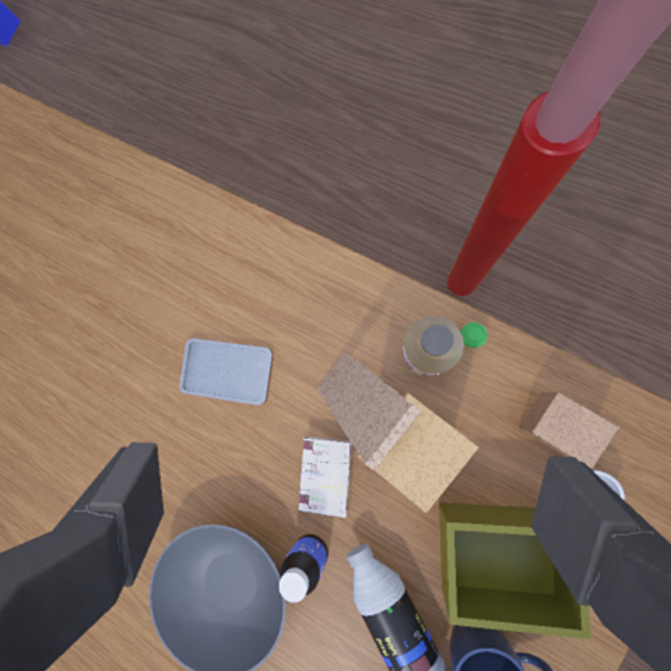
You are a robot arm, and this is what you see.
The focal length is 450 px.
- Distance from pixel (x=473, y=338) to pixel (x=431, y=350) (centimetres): 14.4
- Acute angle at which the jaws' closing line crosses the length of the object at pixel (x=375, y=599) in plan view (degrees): 60
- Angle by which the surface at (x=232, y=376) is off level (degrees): 0
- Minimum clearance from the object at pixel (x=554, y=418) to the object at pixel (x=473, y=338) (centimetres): 8.9
